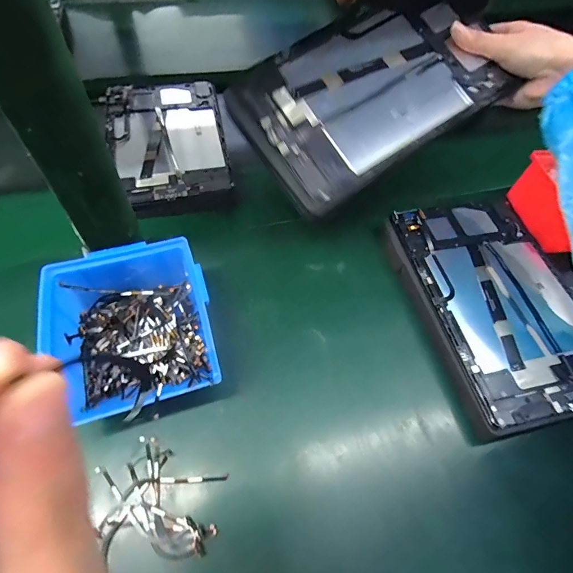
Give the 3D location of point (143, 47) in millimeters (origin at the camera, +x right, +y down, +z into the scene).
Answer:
(-312, -523, 791)

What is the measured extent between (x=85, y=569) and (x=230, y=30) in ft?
3.214

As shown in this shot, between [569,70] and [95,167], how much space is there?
395 mm

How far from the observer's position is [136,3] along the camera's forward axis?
738 mm

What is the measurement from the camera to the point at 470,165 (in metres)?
0.569

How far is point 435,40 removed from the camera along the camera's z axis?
0.343 m

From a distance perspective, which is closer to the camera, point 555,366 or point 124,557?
point 124,557

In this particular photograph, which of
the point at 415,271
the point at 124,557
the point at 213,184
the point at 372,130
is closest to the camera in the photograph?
the point at 124,557

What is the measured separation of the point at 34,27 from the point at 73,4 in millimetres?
673

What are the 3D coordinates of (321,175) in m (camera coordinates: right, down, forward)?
(0.031, -0.098, 0.318)

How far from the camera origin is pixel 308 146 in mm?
325

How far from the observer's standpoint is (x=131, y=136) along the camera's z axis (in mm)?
475

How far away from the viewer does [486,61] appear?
1.108 ft

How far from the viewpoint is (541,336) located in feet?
1.130

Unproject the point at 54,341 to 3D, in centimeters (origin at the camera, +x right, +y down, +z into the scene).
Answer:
(-18.1, 4.3, 28.3)

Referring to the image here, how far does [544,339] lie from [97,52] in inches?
36.58

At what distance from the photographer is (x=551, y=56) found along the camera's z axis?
308 mm

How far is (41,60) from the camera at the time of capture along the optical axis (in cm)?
22.3

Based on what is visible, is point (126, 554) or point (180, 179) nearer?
point (126, 554)

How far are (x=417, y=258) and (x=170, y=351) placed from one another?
26.3 centimetres

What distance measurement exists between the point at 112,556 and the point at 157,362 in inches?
5.33

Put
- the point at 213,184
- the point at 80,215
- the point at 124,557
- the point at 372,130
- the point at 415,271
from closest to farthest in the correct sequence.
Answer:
the point at 124,557, the point at 80,215, the point at 372,130, the point at 415,271, the point at 213,184

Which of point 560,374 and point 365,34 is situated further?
point 365,34
